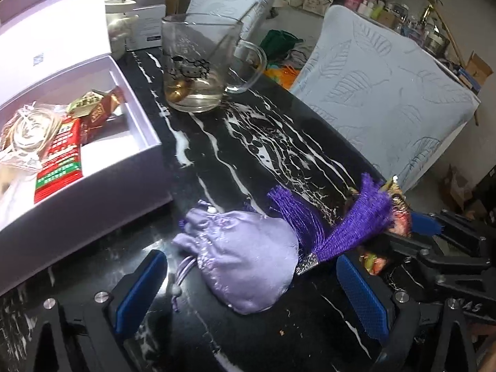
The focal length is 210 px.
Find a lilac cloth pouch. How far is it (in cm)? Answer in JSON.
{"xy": [247, 253], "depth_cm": 10.6}
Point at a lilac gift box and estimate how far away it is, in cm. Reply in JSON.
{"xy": [119, 186], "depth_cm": 11.1}
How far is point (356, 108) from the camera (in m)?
0.431
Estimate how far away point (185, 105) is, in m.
0.219
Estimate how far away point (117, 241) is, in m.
0.128
